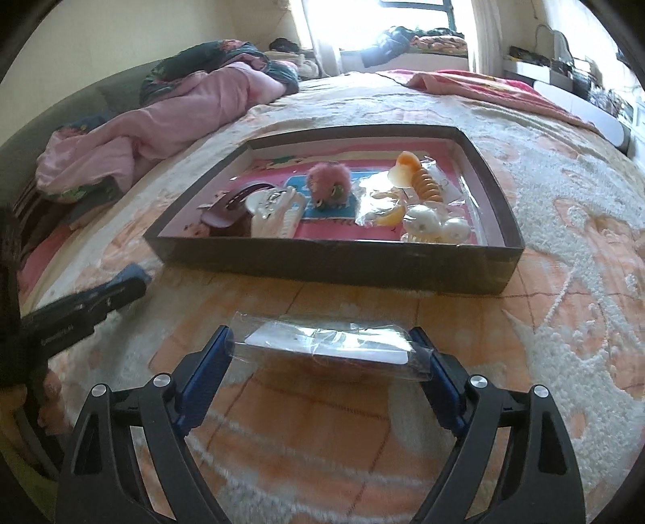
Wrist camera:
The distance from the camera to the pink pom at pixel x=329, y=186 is 19 centimeters.
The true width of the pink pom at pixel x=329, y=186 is 4 centimeters.
